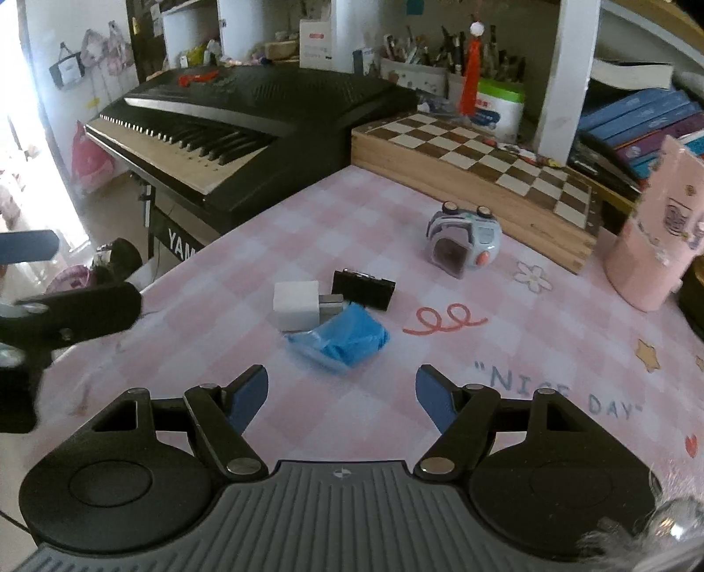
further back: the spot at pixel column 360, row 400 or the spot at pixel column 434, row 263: the spot at pixel column 434, row 263
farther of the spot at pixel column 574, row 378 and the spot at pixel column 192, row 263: the spot at pixel column 192, row 263
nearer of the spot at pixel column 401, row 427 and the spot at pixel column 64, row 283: the spot at pixel column 401, row 427
